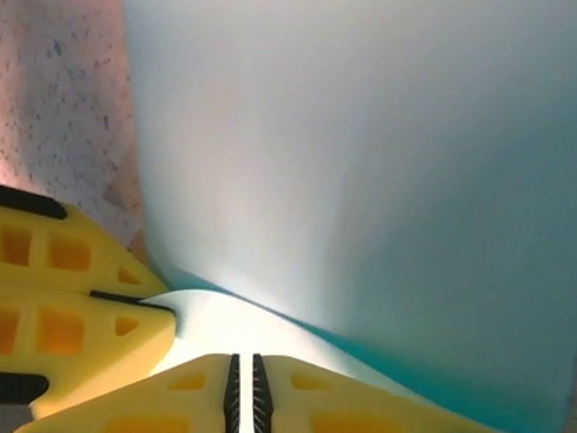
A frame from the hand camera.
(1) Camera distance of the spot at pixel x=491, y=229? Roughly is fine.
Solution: around 8 cm
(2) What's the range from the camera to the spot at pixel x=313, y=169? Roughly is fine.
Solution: around 10 cm
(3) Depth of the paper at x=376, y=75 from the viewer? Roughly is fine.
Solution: around 8 cm
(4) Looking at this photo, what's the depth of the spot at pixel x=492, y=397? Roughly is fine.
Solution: around 9 cm
